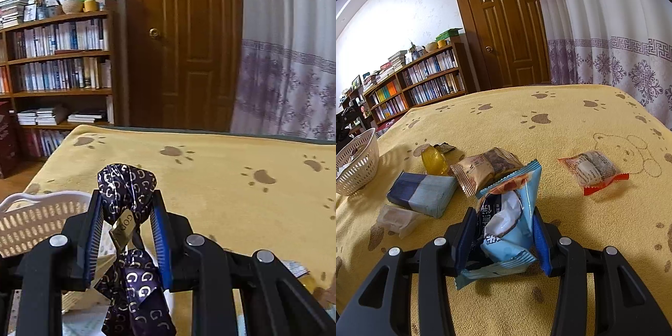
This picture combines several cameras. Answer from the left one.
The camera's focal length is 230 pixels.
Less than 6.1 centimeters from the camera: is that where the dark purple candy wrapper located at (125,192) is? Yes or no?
no
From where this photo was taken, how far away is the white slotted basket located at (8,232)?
It's about 18.0 centimeters away.
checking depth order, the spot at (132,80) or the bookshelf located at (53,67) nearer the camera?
The bookshelf located at (53,67), I think.
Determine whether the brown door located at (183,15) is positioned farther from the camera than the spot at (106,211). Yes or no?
yes
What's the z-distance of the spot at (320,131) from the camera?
That's 84.1 centimeters.
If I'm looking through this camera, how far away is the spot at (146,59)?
Somewhere near 148.6 centimeters.
